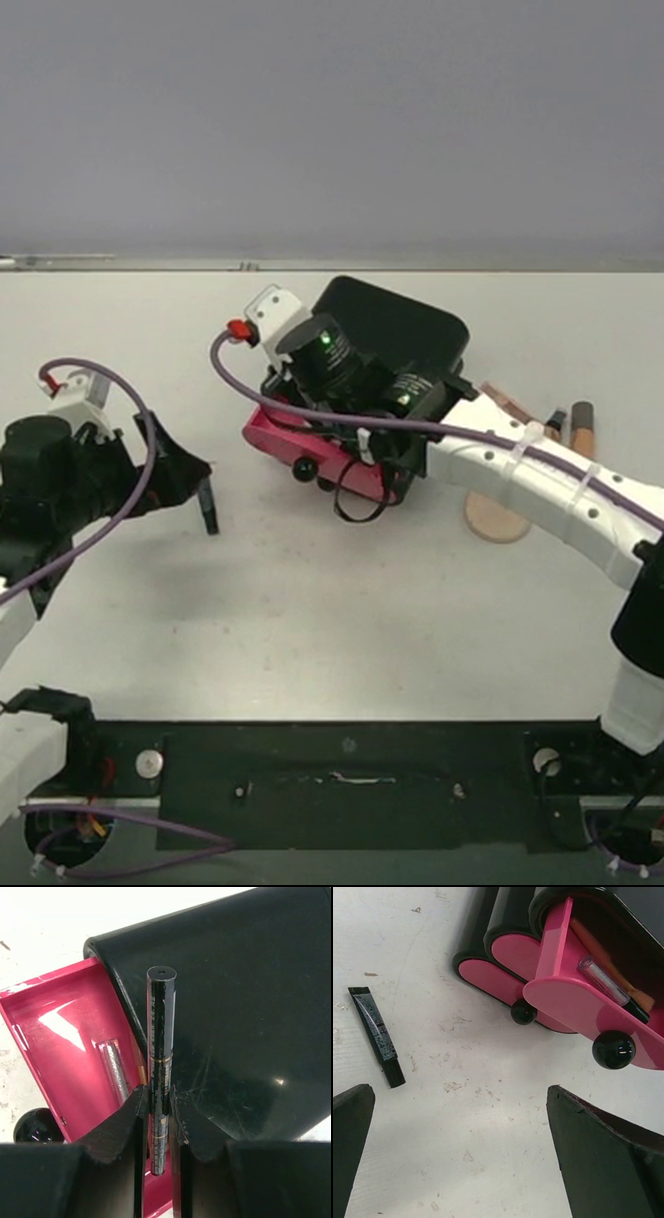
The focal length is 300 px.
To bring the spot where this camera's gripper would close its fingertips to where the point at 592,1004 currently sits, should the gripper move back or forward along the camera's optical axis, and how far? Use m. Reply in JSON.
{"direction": "forward", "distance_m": 0.057}

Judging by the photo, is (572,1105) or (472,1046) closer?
(572,1105)

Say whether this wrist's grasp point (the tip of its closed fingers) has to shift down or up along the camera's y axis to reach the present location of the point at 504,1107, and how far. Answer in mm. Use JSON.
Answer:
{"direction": "down", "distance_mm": 48}

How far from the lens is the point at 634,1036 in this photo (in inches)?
9.35

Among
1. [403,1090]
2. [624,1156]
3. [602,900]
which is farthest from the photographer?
[403,1090]

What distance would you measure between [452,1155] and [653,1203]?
27.1 cm

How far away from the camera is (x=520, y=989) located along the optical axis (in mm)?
328

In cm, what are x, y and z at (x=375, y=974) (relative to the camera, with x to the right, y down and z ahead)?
(-11.9, -7.6, 27.9)

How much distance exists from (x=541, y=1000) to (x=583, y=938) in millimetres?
78

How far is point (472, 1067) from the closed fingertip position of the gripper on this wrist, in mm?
191

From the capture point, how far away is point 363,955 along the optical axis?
0.899 ft

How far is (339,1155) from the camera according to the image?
10.5 centimetres

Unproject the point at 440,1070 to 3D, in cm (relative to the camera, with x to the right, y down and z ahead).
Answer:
(-6.2, 1.9, 31.3)

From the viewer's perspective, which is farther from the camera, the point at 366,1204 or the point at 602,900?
the point at 366,1204

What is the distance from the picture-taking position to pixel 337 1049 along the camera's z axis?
0.827ft

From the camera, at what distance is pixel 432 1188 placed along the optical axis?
0.296 metres

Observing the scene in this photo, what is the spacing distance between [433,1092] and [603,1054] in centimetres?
16.9

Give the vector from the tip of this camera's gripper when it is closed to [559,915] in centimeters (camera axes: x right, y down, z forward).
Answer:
(6.0, -11.0, 5.7)

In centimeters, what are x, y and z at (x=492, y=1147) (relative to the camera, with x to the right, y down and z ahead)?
(-0.7, 11.0, 34.5)

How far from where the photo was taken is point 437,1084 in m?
0.310

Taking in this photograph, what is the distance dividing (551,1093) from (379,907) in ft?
0.857

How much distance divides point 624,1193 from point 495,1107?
279mm

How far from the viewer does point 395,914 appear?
0.297m

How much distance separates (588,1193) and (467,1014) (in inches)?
10.44

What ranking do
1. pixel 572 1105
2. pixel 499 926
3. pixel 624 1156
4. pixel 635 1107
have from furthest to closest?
pixel 635 1107
pixel 499 926
pixel 572 1105
pixel 624 1156

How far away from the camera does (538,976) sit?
0.201 m
